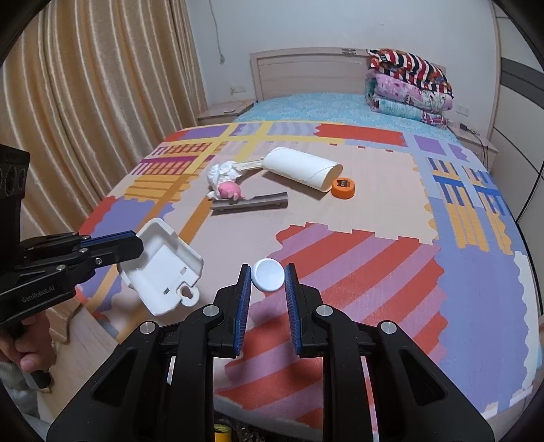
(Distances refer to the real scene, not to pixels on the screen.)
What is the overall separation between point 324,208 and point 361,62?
1843mm

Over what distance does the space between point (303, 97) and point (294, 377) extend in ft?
6.30

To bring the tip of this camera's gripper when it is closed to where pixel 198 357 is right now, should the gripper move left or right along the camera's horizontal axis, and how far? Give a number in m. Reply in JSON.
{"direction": "left", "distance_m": 0.024}

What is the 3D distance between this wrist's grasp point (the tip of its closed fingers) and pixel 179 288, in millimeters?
67

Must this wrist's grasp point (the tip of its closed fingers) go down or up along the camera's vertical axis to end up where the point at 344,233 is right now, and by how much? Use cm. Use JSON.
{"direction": "up", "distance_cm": 2.4}

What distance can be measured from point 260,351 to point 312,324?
9.9 centimetres

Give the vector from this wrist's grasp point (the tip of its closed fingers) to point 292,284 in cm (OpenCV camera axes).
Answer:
(1.0, -0.5, -2.9)

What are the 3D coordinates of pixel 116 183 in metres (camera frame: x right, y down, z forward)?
(-1.117, -0.281, 1.180)

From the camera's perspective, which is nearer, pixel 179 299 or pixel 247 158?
pixel 179 299

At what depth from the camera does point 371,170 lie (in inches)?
10.94

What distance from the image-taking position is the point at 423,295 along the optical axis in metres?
0.15

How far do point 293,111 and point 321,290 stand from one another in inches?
56.48

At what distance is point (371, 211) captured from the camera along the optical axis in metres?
0.23

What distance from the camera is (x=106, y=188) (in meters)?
1.09

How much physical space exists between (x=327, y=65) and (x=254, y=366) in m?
2.02

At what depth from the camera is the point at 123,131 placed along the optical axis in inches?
44.36

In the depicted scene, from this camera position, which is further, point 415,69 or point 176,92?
point 176,92

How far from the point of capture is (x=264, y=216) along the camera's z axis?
0.815 feet

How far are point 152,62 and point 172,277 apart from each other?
188.5cm

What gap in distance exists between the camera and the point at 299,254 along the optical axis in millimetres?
205

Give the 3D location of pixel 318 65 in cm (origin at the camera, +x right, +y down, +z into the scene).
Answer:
(41.4, -138.1, 142.7)

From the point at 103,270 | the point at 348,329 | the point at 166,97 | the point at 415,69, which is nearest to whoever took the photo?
the point at 348,329

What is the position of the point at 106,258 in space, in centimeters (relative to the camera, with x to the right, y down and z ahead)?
(-11.5, 2.5, 11.1)

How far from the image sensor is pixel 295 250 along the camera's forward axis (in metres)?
0.21

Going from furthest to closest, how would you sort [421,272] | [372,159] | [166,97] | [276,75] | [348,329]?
[276,75], [166,97], [372,159], [421,272], [348,329]

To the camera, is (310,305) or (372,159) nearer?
(310,305)

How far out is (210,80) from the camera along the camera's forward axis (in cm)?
182.0
